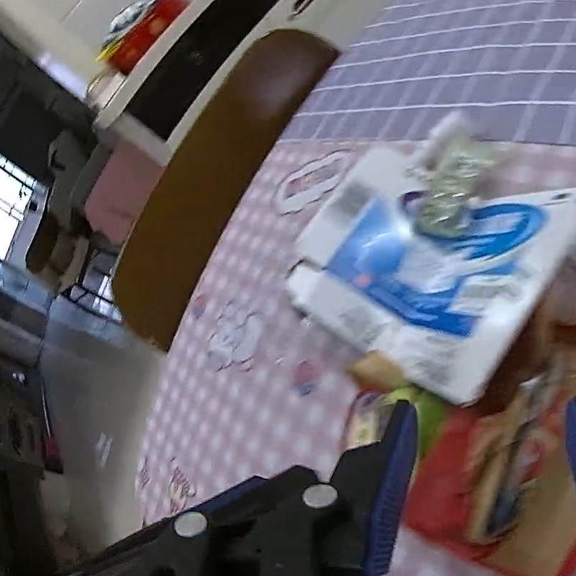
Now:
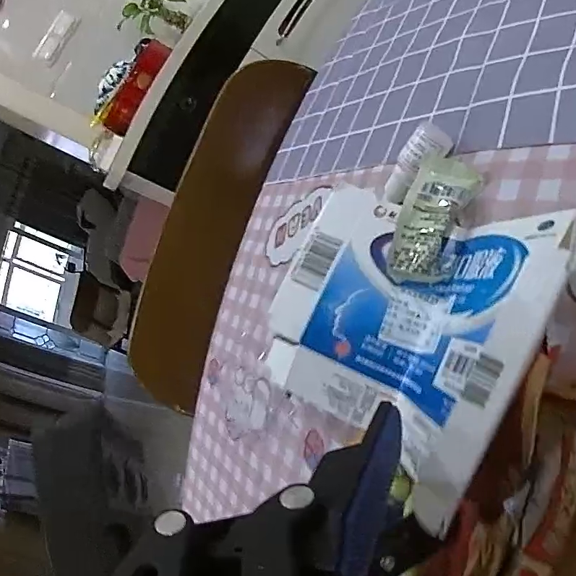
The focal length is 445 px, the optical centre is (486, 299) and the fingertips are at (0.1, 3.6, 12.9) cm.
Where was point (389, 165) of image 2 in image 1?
[414, 140]
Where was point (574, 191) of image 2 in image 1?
out of view
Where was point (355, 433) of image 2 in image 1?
[359, 359]
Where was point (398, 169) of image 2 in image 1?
[428, 143]
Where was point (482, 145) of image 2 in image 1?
[502, 137]
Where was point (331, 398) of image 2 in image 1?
[344, 321]
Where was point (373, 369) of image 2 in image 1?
[387, 301]
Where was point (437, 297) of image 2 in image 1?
[451, 249]
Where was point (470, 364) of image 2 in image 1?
[488, 292]
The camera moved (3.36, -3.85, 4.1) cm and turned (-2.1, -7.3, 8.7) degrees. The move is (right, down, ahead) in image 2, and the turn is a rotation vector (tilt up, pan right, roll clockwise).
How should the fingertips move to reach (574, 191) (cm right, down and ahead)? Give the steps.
Same point in image 1: out of view, so can't triangulate
Depth by eye ~ 21.5 cm
Right of the camera ~ 4.4 cm
Down from the camera ~ -5.4 cm
From the fingertips = (right, down, depth) - fingertips = (4.4, -5.4, 21.5) - (0.1, 3.6, 12.9) = (4.3, -9.0, 8.6) cm
Between the fingers? no
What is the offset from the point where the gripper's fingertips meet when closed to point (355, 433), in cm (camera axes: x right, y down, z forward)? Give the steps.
Same point in image 1: (359, 359)
Lens distortion: too large to triangulate
Depth by eye ~ 25.1 cm
Right of the camera ~ -7.9 cm
Down from the camera ~ 8.1 cm
From the fingertips = (right, down, depth) - fingertips = (-7.9, 8.1, 25.1) - (0.1, 3.6, 12.9) = (-8.0, 4.5, 12.2) cm
Between the fingers? no
